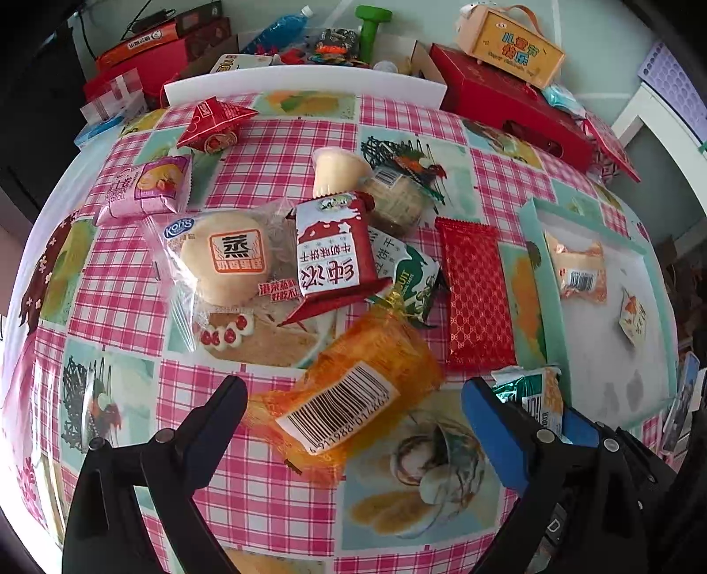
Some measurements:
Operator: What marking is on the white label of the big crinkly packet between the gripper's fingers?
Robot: It has a black-and-white barcode printed on it.
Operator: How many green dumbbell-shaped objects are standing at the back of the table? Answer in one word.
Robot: One
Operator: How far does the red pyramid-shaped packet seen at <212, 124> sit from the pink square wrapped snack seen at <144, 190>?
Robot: 8.1 centimeters.
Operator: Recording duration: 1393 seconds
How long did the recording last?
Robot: 1393 seconds
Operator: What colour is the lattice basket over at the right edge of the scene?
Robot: The basket is light purple.
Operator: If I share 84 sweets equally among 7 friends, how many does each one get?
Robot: Each friend gets 12 sweets.
